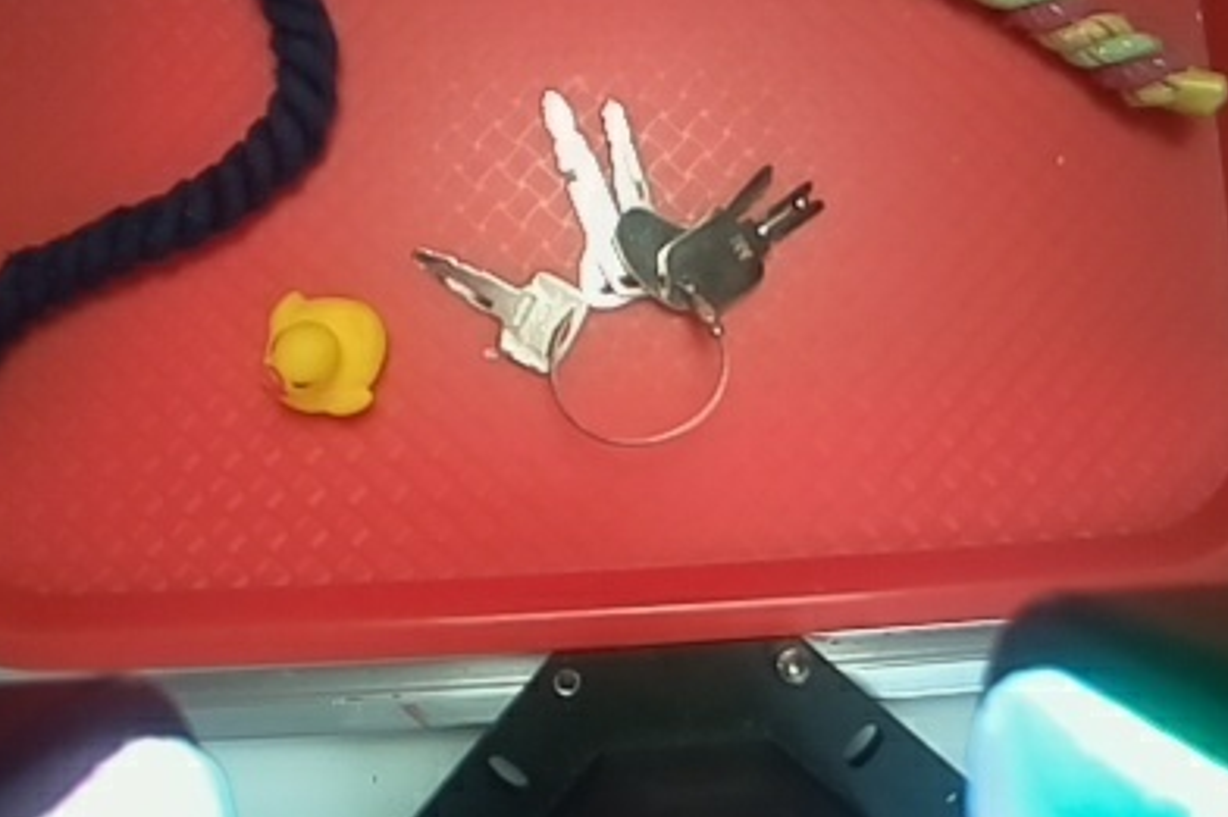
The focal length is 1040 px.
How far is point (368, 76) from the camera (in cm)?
28.3
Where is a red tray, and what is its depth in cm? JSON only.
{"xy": [1029, 367], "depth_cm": 28.2}
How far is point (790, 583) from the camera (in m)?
0.270
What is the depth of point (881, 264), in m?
0.283
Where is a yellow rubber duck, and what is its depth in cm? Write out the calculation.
Location: (327, 342)
Opposite edges: (266, 346), (381, 364)
Size in the image = sqrt((381 - 266)^2 + (364 - 346)^2) = 116 px
Real size ≈ 2.9 cm
Depth = focal length * real size / size in the image = 1040 * 2.9 / 116 = 26.0 cm
